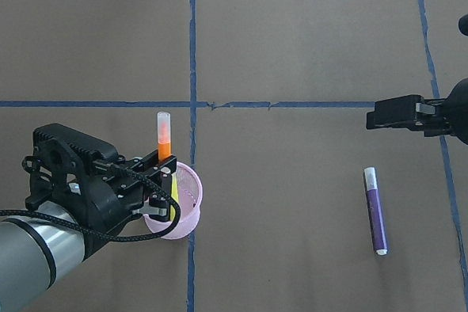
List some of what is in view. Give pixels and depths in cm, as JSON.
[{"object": "purple highlighter pen", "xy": [374, 202], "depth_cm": 83.3}]
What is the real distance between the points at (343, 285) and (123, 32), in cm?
54.3
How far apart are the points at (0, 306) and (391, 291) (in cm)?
55.9
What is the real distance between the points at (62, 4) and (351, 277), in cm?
66.3
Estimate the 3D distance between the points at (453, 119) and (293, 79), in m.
0.373
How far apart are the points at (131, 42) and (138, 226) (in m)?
0.322
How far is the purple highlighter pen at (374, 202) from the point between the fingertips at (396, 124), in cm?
16.8
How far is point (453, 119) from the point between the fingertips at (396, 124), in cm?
12.9
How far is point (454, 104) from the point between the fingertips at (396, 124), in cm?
13.3
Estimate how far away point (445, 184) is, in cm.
85.6
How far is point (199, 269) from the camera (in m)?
0.801
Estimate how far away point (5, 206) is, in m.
0.831
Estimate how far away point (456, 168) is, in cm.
86.0
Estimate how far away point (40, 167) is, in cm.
51.4
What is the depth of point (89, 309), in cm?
78.1
